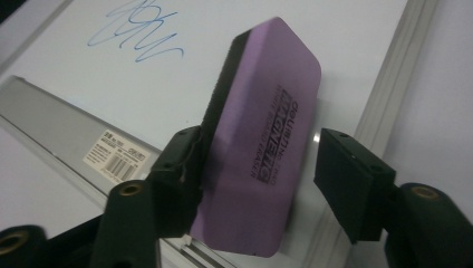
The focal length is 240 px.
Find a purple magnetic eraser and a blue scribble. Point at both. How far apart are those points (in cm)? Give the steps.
Purple magnetic eraser: pixel (251, 170), depth ≈ 9.4 cm
Blue scribble: pixel (138, 17), depth ≈ 27.7 cm
Offset across the image ≈ 18.9 cm
Depth offset = 27.7 - 9.4 = 18.3 cm
Distance = sqrt(offset across the image^2 + depth offset^2) = sqrt(18.9^2 + 18.3^2) = 26.3 cm
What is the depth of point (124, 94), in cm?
22.5
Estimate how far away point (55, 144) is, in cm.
21.5
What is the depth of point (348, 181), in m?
0.077
